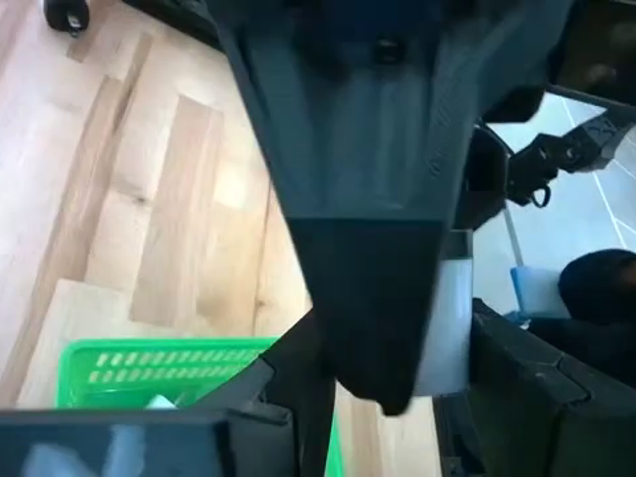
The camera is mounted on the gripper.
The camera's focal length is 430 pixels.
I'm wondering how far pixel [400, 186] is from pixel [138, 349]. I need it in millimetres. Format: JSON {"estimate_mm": 211}
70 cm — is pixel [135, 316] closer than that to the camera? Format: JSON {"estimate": true}
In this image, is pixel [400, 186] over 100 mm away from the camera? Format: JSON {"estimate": false}
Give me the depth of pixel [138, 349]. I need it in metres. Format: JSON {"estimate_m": 0.235}
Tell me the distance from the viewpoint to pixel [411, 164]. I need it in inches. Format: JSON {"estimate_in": 2.6}
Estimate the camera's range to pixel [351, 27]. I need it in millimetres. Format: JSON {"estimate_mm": 64}
